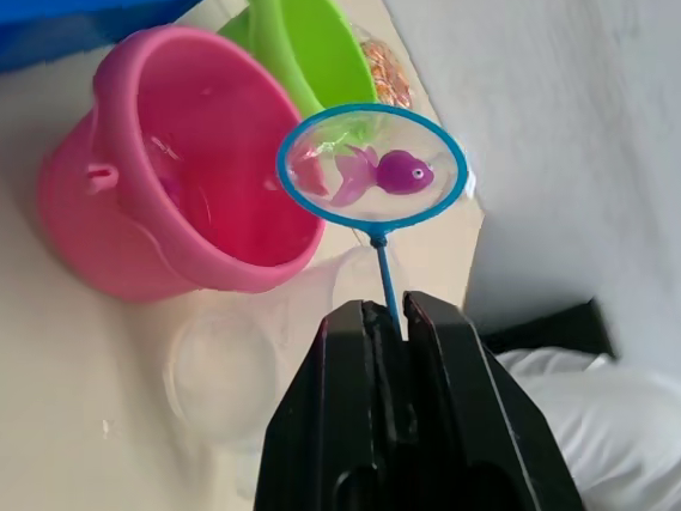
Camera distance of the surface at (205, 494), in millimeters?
Maybe 241 millimeters.
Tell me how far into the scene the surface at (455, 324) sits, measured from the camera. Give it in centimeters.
It's 7.3 centimeters away.
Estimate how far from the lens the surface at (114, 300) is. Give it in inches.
It's about 9.0 inches away.
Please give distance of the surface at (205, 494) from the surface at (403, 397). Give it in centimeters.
That's roughly 21.5 centimeters.
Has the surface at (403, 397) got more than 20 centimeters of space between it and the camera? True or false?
false
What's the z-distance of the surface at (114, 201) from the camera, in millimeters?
It's about 174 millimeters away.
